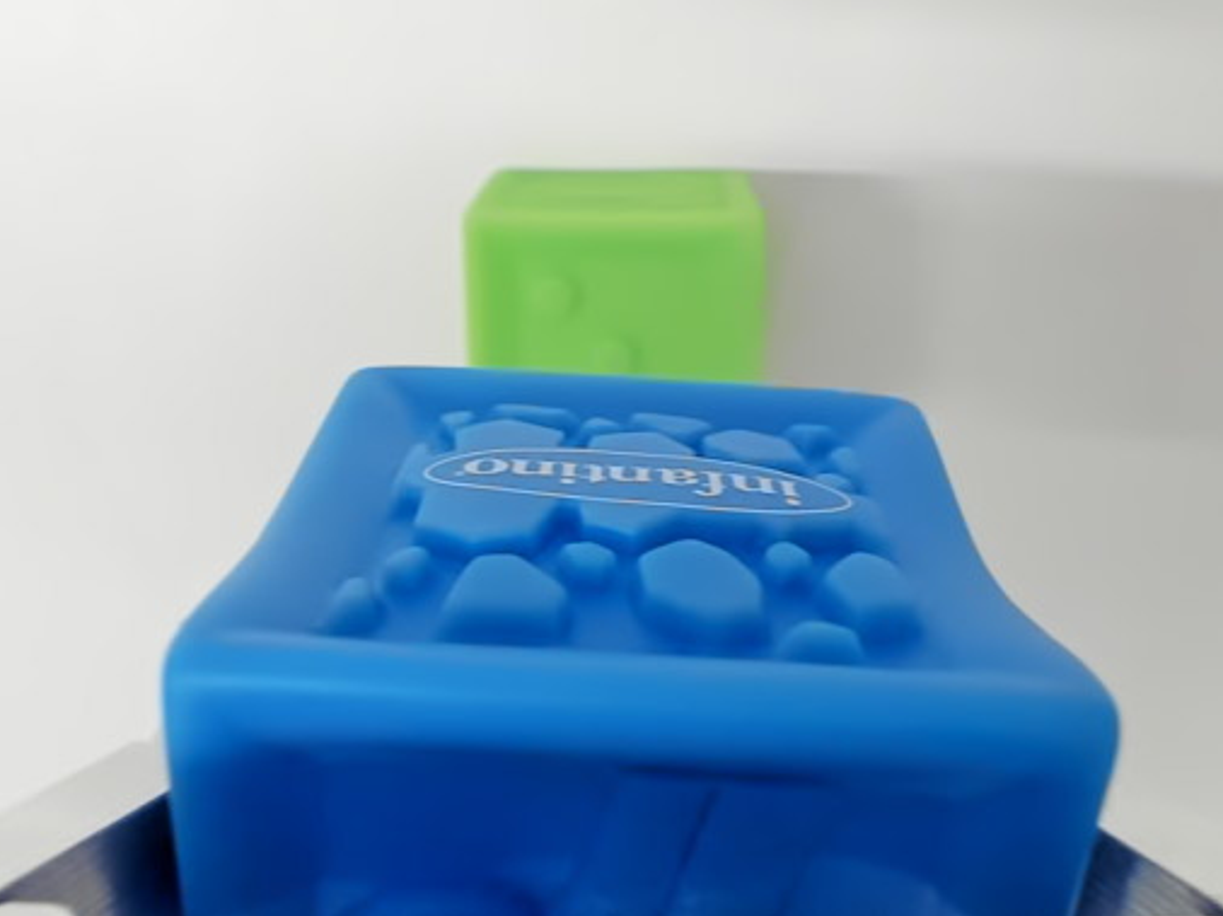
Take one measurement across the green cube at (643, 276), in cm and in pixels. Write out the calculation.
Physical size ~ 5.2 cm
Edge pixels: (467, 276), (762, 276)
Size in the image = 762 - 467 = 295 px
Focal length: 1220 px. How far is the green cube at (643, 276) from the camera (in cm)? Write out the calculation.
Distance from the camera = focal length * physical size / size in the image = 1220 * 5.2 / 295 = 21.5 cm
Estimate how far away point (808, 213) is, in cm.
26.3
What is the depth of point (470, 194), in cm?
26.3
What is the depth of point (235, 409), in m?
0.276
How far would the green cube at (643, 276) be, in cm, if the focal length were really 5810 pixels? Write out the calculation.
Distance from the camera = focal length * physical size / size in the image = 5810 * 5.2 / 295 = 102.4 cm
